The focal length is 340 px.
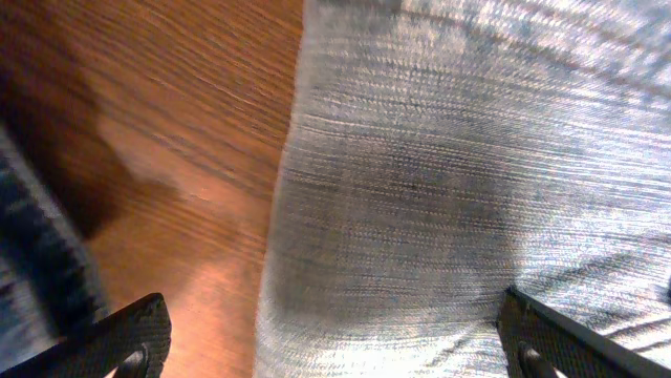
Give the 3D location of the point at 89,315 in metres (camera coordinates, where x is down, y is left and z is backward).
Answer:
(0.037, 0.072, -0.099)

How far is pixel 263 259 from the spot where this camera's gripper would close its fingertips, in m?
0.04

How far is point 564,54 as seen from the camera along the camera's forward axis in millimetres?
62

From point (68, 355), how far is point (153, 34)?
10.1cm

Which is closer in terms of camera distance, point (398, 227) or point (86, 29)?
point (398, 227)

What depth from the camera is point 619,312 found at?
86 millimetres

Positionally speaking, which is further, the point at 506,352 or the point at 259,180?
the point at 259,180

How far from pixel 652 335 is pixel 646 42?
73 millimetres

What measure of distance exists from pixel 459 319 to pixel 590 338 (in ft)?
0.10

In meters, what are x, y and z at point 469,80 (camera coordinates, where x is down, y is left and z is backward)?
(-0.021, -0.026, -0.066)

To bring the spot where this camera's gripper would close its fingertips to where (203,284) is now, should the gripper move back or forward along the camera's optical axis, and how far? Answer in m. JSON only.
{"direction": "forward", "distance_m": 0.031}

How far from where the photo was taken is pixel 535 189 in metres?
0.08

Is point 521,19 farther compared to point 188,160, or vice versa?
point 188,160

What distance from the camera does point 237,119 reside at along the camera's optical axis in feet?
0.39

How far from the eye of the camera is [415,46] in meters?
0.07

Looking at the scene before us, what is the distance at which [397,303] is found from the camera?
8.7cm

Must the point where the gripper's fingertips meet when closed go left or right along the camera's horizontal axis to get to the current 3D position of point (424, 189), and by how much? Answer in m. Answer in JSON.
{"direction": "right", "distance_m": 0.021}

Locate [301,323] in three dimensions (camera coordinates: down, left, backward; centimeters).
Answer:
(3.5, 0.9, -9.0)

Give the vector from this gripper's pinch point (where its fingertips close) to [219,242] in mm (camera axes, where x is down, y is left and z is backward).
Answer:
(-15, 42, -30)

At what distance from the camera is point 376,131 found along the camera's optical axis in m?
0.07

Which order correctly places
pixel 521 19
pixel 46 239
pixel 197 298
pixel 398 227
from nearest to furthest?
pixel 521 19, pixel 398 227, pixel 46 239, pixel 197 298

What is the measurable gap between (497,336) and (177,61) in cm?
13.3

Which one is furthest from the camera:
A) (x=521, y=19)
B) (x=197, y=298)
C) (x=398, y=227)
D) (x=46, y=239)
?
(x=197, y=298)

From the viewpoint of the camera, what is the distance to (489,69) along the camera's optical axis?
2.56 inches

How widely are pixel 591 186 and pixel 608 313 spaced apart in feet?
0.12

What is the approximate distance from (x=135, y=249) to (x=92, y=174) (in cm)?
3.1

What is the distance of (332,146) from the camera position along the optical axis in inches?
3.03
